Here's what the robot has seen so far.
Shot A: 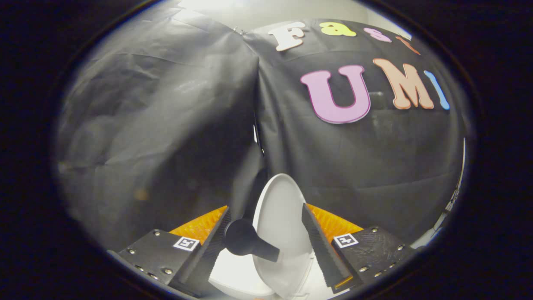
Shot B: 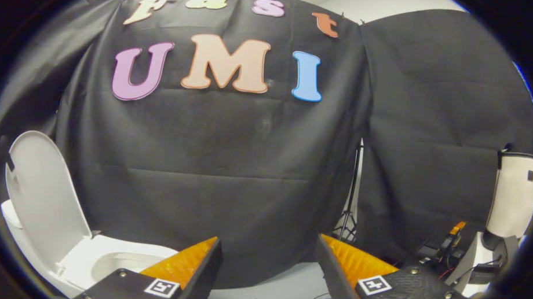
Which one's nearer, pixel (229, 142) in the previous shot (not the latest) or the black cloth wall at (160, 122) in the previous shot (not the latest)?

the black cloth wall at (160, 122) in the previous shot (not the latest)

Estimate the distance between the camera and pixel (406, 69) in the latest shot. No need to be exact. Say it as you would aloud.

seven hundred twenty millimetres

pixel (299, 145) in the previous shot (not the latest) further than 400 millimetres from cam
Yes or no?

yes

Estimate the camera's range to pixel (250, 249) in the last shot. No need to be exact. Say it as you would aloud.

seven hundred fifty-eight millimetres

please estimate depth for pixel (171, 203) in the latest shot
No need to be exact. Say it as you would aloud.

six hundred eighty-four millimetres

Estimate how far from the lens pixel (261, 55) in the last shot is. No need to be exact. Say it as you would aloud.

seven hundred sixty-six millimetres

